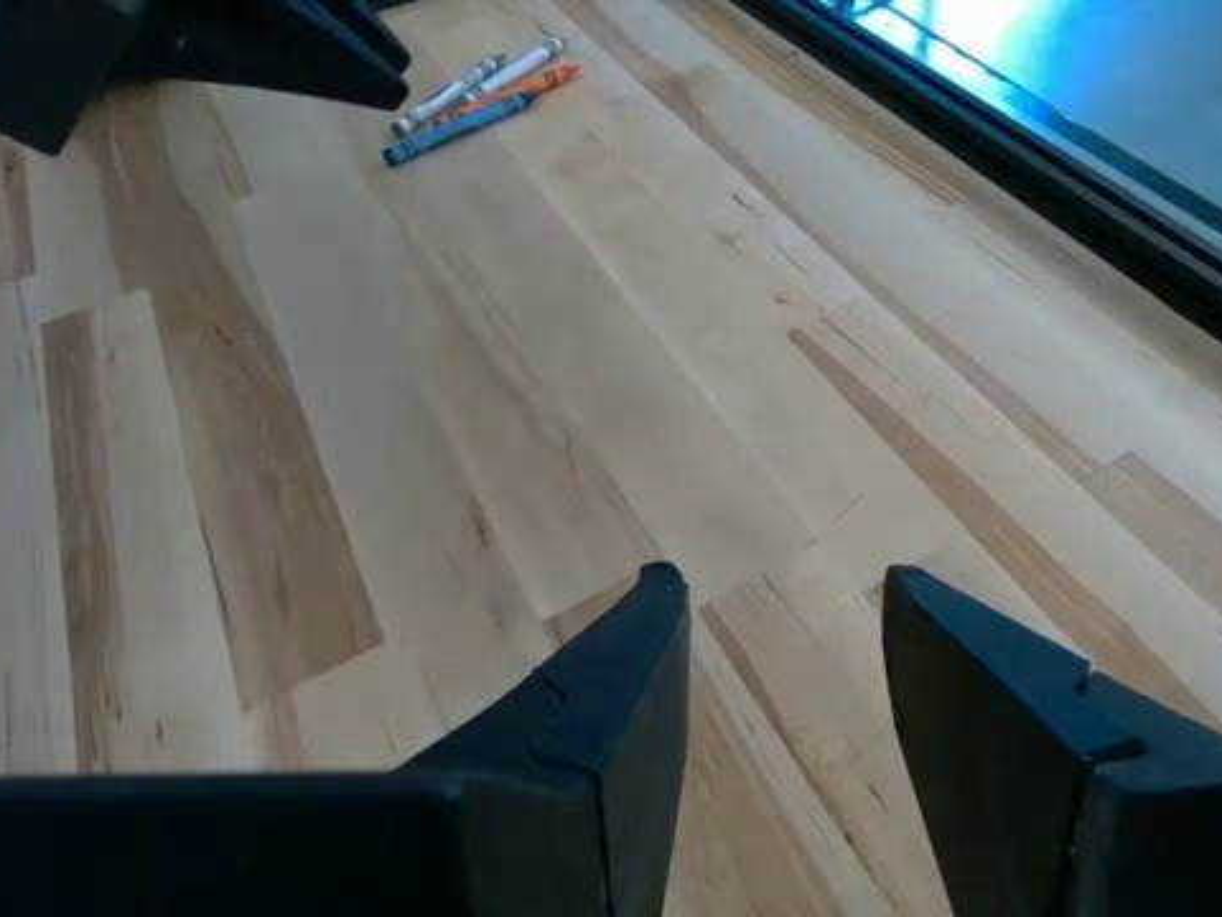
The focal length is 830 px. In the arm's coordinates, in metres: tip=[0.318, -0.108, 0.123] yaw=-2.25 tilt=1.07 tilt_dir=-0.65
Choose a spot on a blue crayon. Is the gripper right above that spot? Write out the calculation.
Blue crayon: pixel (426, 141)
Going straight down, the gripper lands at: (792, 871)
Gap right in the picture ≈ -0.170 m
Gap up in the picture ≈ 0.344 m
Picture right, in the arm's axes = (cos(yaw), sin(yaw)) = (cos(-2.25), sin(-2.25)) = (-0.628, -0.778)
Picture up, in the arm's axes = (-sin(yaw), cos(yaw)) = (0.778, -0.628)
Move = gap right × picture right + gap up × picture up = -0.170 × (-0.628, -0.778) + 0.344 × (0.778, -0.628) = (0.374, -0.084) m
New position = tip + move = (0.318, -0.108) + (0.374, -0.084) = (0.692, -0.192) m
Distance to move = √(0.374² + (-0.084)²) = 0.383 m
Lined up (within 0.02 m)? 0.383 ≥ 0.02, so no
